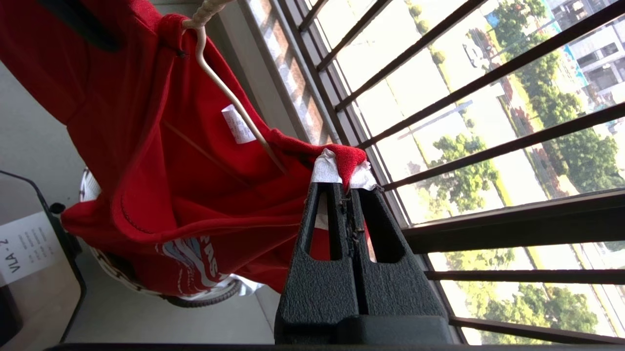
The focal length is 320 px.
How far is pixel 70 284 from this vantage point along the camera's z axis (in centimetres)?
61.7

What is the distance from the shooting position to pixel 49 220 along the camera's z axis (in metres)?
0.622

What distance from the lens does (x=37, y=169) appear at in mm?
832

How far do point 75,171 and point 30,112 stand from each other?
197 mm

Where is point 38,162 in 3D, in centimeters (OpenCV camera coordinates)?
(-72.6, -3.9, 83.6)

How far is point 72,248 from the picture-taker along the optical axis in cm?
66.6

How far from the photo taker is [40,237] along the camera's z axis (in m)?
0.607

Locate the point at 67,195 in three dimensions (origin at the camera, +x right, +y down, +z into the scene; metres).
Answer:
(-0.659, 0.050, 0.846)

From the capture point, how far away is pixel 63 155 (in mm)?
867

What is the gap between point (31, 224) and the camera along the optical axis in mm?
605

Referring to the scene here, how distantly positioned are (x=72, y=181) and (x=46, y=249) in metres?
0.318

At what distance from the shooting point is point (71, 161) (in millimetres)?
872

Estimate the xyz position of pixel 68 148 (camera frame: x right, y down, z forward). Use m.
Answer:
(-0.684, -0.078, 0.883)

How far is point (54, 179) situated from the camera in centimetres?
84.3
